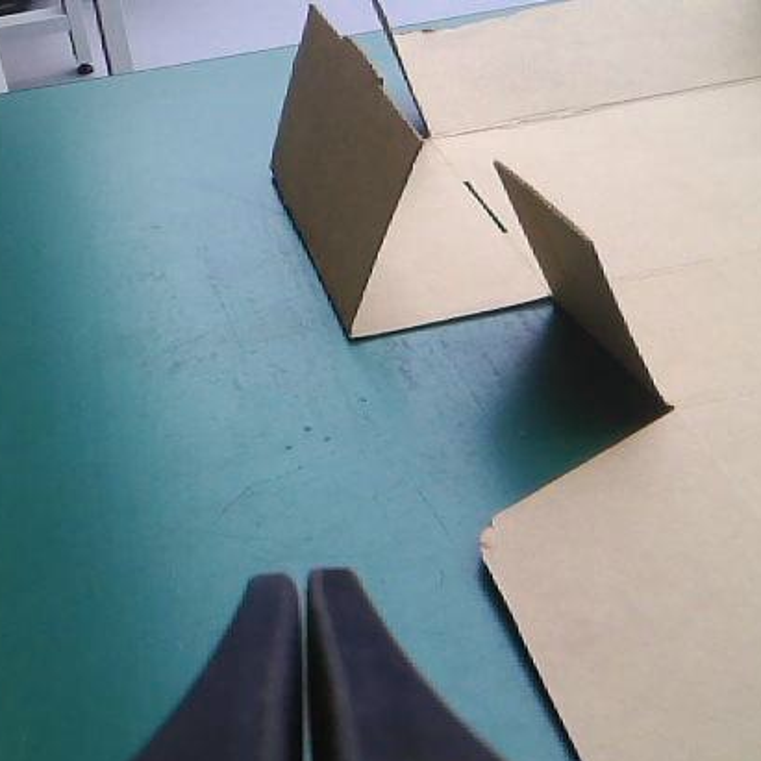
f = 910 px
Is the box at x=706, y=519 rightward of where the gripper currently is? Return a boolean. Answer: true
How far does the TCP still need to travel forward to reach the level of the box at x=706, y=519? Roughly is fine. Spell it out. Answer: twenty-one centimetres
